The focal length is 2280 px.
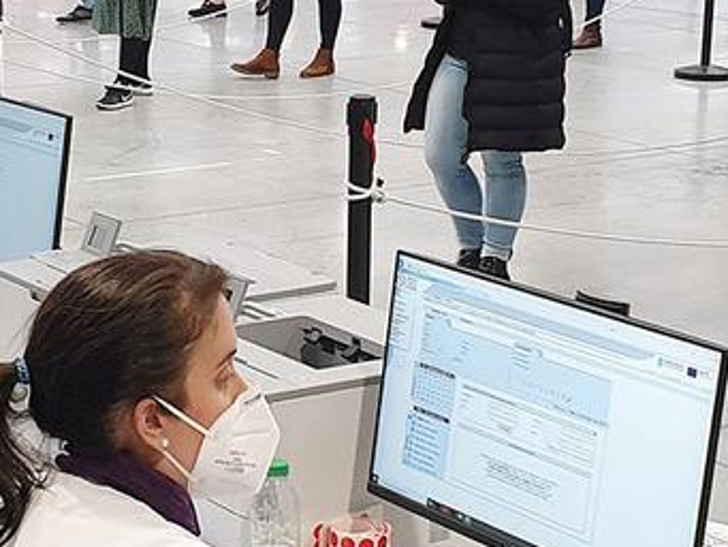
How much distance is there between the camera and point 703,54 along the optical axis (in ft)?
35.0

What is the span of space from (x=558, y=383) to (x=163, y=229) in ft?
16.5

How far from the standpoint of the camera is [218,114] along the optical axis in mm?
9646

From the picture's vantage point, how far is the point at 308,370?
290 cm

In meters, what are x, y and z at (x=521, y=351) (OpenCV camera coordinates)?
(0.18, 0.09, 2.62)

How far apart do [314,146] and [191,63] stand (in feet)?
6.77

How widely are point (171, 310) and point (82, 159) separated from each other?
6.73m

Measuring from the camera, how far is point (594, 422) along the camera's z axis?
2.55 m

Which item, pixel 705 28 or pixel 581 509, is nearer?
pixel 581 509

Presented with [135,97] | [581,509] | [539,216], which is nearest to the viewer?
[581,509]

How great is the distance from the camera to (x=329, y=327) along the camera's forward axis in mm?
3078

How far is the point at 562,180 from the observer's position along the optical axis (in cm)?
838

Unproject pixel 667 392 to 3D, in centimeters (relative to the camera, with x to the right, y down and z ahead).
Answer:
(32, 13, 246)

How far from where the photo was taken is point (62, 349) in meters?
2.06

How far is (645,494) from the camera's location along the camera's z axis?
2493 millimetres

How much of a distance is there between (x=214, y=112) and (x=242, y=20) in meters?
2.70

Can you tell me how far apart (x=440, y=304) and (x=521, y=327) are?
134 mm

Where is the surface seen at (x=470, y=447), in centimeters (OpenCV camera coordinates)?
(12, 20, 270)

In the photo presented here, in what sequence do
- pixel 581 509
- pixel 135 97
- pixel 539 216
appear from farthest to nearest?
pixel 135 97, pixel 539 216, pixel 581 509

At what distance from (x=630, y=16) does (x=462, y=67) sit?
638 cm

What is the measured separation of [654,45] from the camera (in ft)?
38.2
